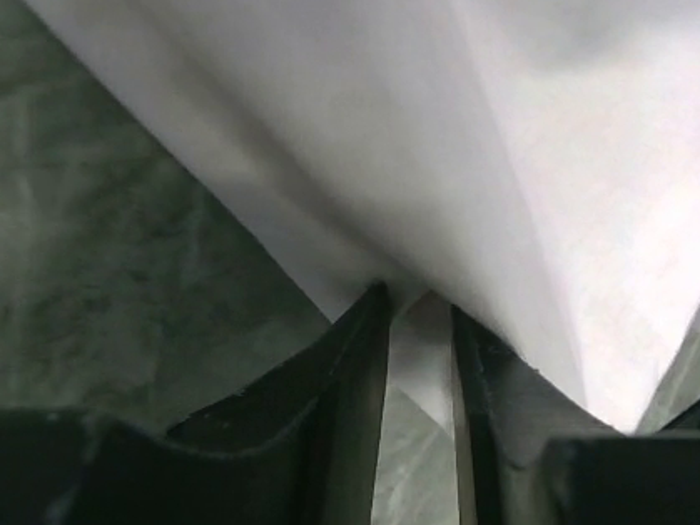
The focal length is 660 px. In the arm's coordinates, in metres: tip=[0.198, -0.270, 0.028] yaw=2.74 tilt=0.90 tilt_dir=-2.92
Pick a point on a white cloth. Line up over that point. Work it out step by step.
White cloth: pixel (435, 87)
Going straight down, the gripper lands at: (419, 307)
Error right in the picture ~ 0.005 m
Error up in the picture ~ 0.049 m
Picture right, in the arm's axes = (cos(yaw), sin(yaw)) = (cos(2.74), sin(2.74)) = (-0.920, 0.391)
Picture up, in the arm's axes = (-sin(yaw), cos(yaw)) = (-0.391, -0.920)
Move = error right * picture right + error up * picture up = 0.005 * (-0.920, 0.391) + 0.049 * (-0.391, -0.920) = (-0.024, -0.043) m
New position = tip + move = (0.198, -0.270) + (-0.024, -0.043) = (0.174, -0.313) m
Length of the move = sqrt((-0.024)**2 + (-0.043)**2) = 0.049 m
Lined up before the move (within 0.02 m)? 0.049 >= 0.02, so no
